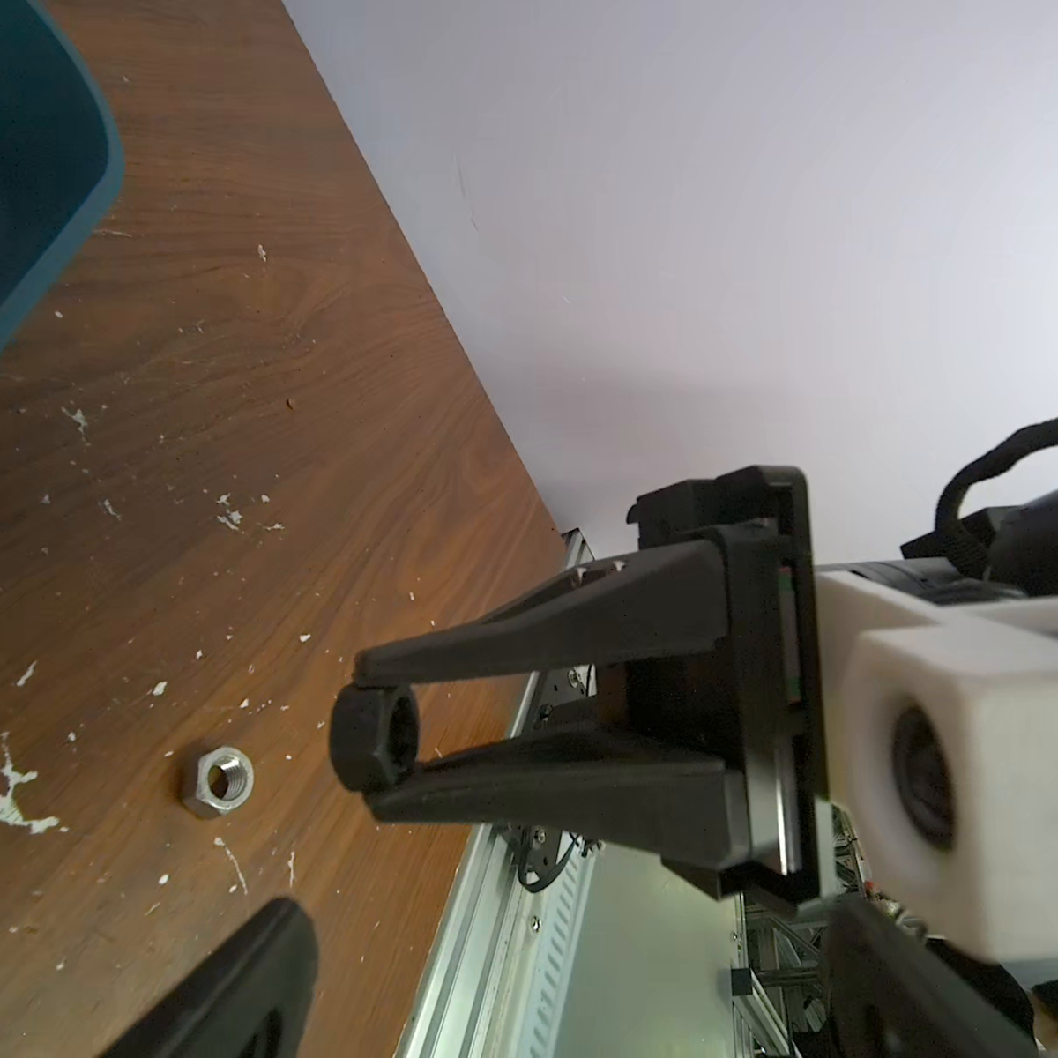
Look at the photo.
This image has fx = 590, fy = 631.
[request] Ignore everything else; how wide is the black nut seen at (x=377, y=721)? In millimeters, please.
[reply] 18 millimeters or so.
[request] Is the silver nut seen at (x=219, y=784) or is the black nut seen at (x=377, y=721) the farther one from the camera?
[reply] The silver nut is deeper.
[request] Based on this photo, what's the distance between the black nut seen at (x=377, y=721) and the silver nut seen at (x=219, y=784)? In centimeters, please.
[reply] 17 centimeters or so.
